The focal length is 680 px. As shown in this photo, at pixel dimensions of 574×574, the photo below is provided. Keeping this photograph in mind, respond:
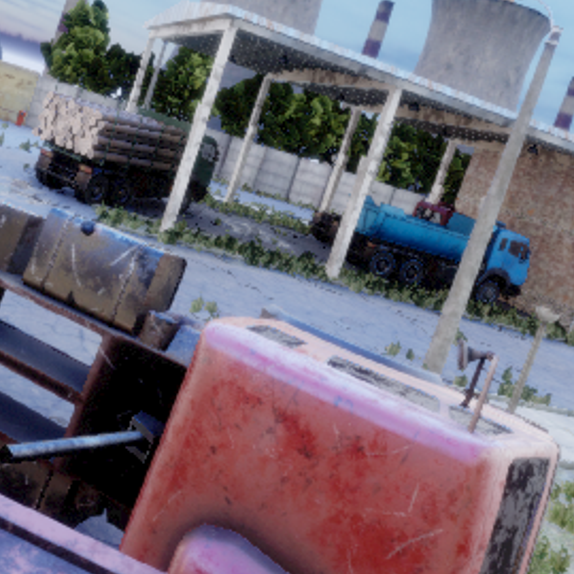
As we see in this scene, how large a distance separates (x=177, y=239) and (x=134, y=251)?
643 inches

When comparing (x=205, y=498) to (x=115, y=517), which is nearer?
(x=205, y=498)

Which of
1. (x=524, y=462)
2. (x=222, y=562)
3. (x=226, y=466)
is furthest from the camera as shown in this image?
(x=524, y=462)

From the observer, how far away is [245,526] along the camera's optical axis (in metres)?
4.01

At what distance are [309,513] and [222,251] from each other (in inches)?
833

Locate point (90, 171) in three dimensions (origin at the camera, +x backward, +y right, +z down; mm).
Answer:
(-23662, -7182, -4234)

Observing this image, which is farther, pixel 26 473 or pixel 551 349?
pixel 551 349

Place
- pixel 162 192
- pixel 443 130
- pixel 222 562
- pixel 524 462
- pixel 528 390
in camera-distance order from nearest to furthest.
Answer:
pixel 222 562 → pixel 524 462 → pixel 528 390 → pixel 162 192 → pixel 443 130

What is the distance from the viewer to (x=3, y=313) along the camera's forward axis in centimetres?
1184

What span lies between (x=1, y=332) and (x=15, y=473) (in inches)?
58.8

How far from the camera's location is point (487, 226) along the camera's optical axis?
56.9 ft

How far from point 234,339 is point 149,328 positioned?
263 centimetres

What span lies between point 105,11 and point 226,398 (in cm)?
6125

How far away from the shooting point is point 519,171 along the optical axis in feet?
128

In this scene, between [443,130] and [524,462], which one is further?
[443,130]

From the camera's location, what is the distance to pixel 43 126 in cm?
2400

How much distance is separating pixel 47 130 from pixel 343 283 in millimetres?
12498

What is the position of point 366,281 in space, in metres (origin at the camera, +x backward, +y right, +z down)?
(-28.67, 3.05, -0.40)

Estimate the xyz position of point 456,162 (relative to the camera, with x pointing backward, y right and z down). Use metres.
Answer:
(-64.06, 15.04, -11.73)

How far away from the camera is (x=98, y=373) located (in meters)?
6.47

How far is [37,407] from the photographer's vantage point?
30.3ft

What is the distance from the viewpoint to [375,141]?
26.3 meters

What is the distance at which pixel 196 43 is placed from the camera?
32843 millimetres
